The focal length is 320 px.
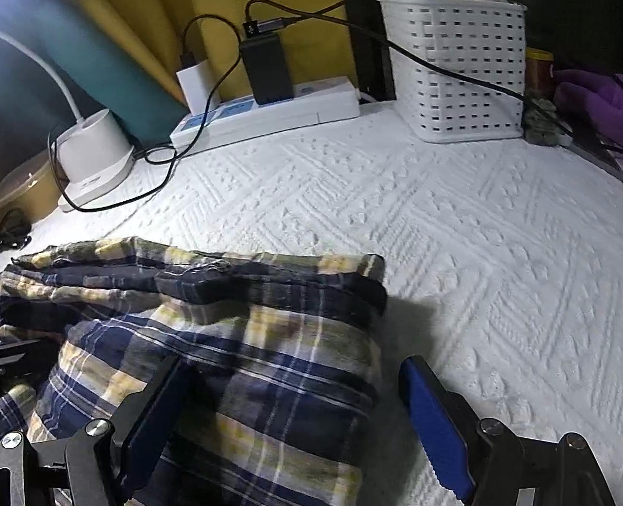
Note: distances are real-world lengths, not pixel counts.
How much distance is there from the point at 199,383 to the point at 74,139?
0.34 meters

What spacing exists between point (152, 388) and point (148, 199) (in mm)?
218

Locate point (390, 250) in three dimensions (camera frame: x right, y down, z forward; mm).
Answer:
(41, -2, 162)

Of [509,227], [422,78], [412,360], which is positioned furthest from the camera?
[422,78]

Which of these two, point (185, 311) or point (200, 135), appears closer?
point (185, 311)

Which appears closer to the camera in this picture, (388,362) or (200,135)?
(388,362)

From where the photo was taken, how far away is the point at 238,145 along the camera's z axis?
0.954 ft

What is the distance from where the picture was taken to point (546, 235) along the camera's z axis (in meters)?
0.15

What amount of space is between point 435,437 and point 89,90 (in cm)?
40.5

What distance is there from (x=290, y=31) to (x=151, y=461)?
0.33 metres

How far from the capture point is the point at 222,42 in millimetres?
270

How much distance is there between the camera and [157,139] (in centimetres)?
33.2

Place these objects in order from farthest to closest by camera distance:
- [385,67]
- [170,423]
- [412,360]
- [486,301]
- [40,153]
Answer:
[40,153] → [385,67] → [486,301] → [412,360] → [170,423]

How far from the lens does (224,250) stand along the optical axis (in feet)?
0.62

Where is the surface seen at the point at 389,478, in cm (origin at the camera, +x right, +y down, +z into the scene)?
(2.8, 7.7, 9.0)

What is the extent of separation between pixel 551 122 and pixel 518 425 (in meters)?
0.23

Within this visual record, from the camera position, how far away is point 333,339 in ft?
0.33

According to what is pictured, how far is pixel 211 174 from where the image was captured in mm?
261

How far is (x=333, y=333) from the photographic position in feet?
0.34

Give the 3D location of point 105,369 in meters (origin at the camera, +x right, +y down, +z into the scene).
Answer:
(-0.086, 0.047, 0.109)

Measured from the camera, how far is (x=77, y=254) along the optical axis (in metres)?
0.13

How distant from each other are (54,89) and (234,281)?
38.2 cm

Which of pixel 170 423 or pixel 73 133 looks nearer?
pixel 170 423
